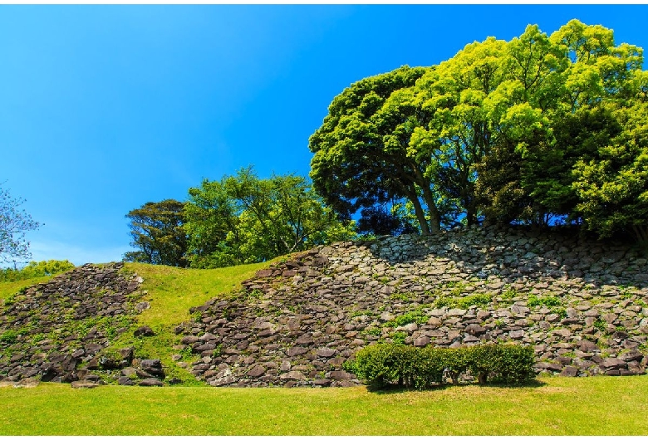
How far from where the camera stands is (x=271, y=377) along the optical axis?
45.8 ft

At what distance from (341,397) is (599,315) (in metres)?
10.6

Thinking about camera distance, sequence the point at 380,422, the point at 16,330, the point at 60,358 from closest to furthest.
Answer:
the point at 380,422, the point at 60,358, the point at 16,330

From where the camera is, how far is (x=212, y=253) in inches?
1497

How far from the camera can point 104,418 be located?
9.07 m

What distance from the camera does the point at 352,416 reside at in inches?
352

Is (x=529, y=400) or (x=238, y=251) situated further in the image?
(x=238, y=251)

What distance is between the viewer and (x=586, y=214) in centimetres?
1817

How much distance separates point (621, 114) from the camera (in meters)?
19.0

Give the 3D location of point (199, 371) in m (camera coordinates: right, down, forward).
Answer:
(-4.60, 5.61, 15.08)

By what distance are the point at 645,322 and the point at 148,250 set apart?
45761mm

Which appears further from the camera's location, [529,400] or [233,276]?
[233,276]

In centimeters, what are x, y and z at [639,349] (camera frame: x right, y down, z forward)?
(1014, 418, 1311)

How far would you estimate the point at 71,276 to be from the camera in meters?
26.1

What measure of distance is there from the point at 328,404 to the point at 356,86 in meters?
20.6

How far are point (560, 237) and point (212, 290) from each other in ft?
59.8

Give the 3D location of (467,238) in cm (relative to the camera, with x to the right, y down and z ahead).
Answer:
(760, 99, 2162)

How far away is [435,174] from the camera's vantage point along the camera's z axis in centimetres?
2644

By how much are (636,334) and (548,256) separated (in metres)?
5.89

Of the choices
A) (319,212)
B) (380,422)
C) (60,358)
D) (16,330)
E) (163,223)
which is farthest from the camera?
(163,223)

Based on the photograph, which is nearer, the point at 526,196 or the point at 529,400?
the point at 529,400

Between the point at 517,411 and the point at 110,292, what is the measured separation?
2208 centimetres

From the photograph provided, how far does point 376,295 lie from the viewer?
18.6 meters
